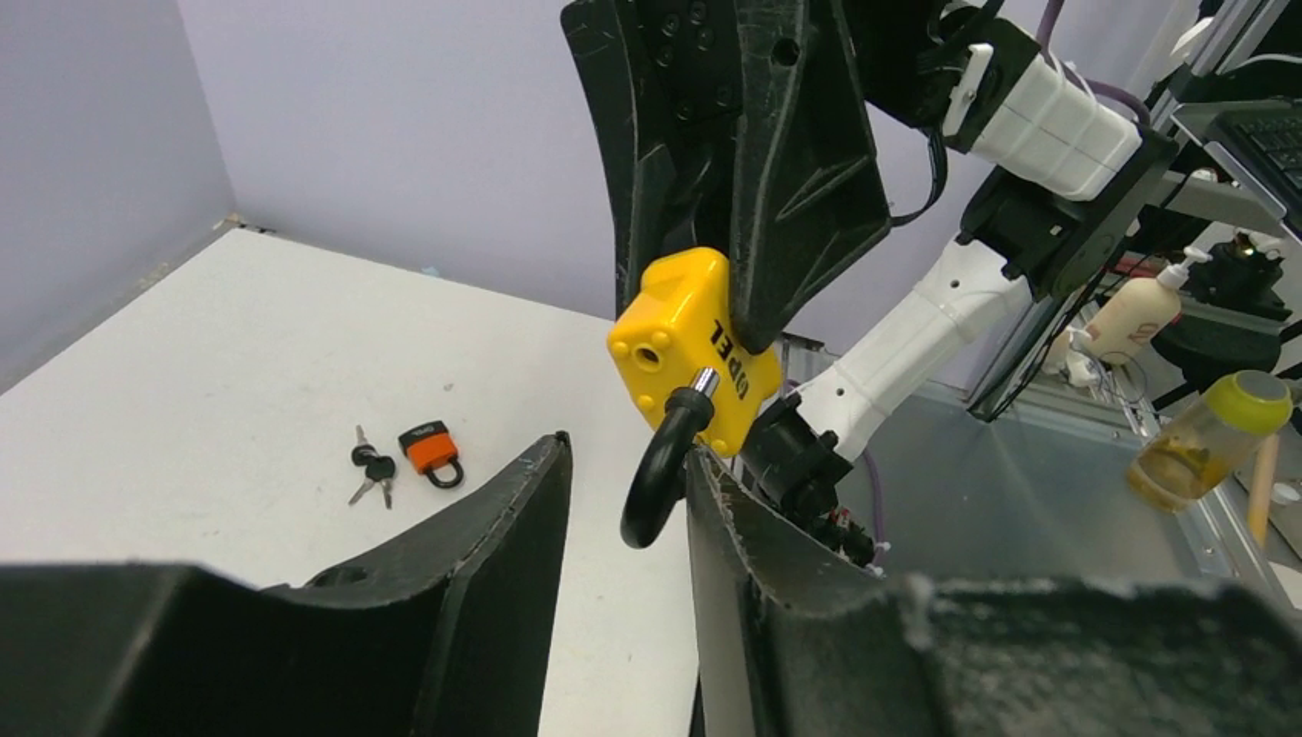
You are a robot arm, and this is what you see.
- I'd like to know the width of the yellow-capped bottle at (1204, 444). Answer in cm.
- About 7.4 centimeters.
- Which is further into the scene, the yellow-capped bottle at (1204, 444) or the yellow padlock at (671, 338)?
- The yellow-capped bottle.
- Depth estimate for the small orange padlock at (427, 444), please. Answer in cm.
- About 63.5 centimeters.
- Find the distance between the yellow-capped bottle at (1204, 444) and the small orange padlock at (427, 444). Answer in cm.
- About 81.2 centimeters.
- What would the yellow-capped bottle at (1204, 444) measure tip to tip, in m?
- About 0.180 meters.
